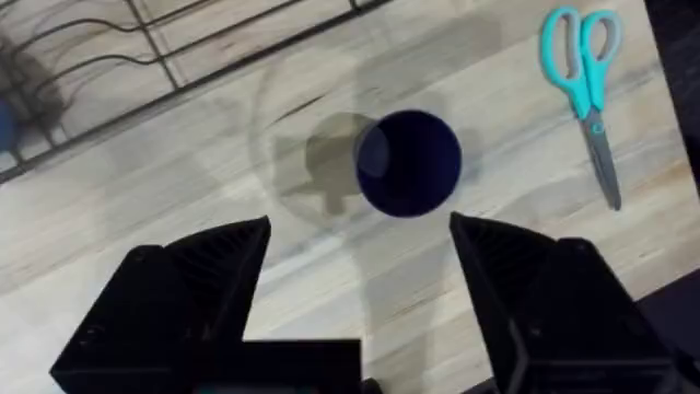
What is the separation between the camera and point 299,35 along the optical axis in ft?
1.144

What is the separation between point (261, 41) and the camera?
346 mm

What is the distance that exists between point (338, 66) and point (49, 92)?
9.53 inches

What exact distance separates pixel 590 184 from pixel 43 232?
0.522 metres

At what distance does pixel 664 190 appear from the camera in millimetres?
425

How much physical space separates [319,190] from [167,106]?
0.151 metres

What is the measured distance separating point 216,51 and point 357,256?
226mm

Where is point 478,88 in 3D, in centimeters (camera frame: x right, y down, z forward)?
(11.7, -9.8, 37.9)

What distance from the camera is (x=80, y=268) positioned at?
0.361m

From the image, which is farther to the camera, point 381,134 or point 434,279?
point 434,279

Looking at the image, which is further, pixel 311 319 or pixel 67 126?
pixel 311 319

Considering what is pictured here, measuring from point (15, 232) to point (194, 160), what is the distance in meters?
0.165

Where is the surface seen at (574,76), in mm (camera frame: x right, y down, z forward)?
(210, -110, 381)

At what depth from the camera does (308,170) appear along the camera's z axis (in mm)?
372

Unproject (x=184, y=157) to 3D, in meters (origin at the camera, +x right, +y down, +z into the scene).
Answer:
(-0.151, -0.030, 0.356)

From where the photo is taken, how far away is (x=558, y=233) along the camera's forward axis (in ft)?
1.371

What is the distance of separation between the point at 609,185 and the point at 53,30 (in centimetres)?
53.2

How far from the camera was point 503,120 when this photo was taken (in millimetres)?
388

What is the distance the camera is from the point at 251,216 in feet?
1.223

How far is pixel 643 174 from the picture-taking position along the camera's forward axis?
0.418 meters

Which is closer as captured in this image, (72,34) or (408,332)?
(72,34)
